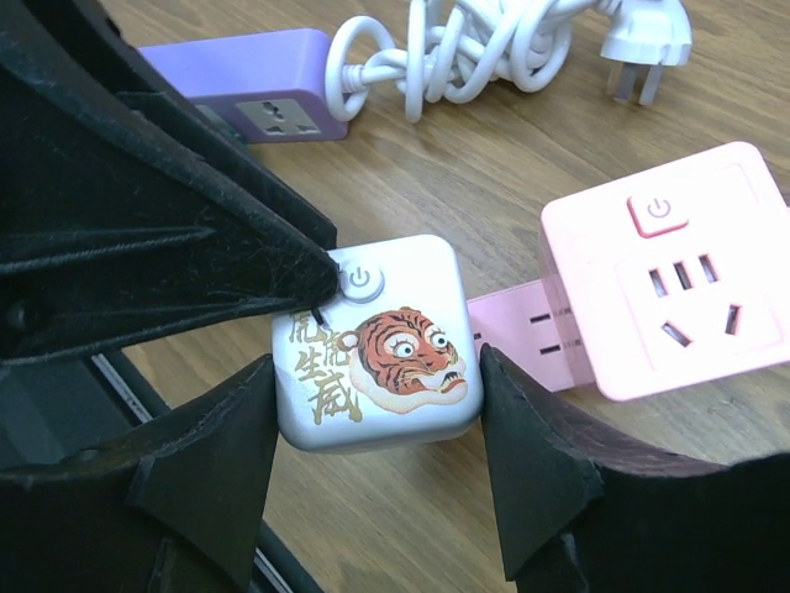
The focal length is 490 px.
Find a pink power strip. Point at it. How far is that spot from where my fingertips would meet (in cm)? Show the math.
Where the fingertips would meet: at (380, 363), depth ≈ 14.9 cm
Pink power strip: at (659, 295), depth ≈ 12.9 cm
Ahead = object depth - fingertip depth = 12.9 - 14.9 = -2.0 cm
Right of the fingertips ≈ 7.5 cm
Down from the fingertips ≈ -2.0 cm
Distance = √(ahead² + right² + down²) = √((-2.0)² + 7.5² + (-2.0)²) = 8.0 cm
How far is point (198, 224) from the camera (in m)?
0.112
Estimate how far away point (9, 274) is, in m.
0.102
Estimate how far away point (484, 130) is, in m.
0.246
